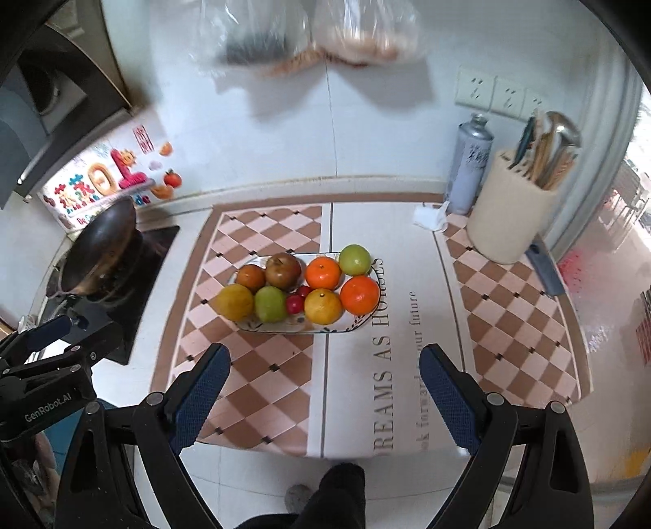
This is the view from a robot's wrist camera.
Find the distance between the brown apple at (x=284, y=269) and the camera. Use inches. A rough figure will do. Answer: Around 16 in
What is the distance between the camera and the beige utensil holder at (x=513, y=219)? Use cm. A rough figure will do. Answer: Around 36 cm
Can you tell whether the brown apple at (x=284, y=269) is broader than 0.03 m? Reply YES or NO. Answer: YES
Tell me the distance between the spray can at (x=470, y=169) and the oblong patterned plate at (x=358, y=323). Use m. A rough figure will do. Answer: Around 0.40 m
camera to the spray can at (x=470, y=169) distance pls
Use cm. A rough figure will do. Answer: Around 43 cm
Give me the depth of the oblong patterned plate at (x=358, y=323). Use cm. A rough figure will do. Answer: Around 39 cm
